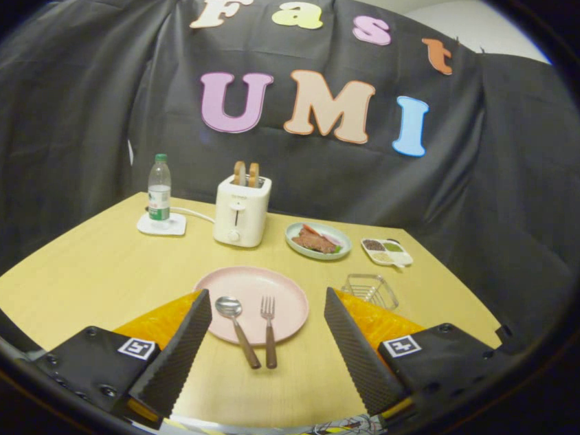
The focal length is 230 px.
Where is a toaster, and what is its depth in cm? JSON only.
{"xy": [241, 200], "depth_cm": 50.5}
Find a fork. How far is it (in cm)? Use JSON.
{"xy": [269, 301], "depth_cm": 37.2}
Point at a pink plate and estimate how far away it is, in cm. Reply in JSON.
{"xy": [244, 282], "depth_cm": 41.2}
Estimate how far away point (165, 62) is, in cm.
72.5
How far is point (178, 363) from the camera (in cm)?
6.7
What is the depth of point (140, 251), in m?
0.44
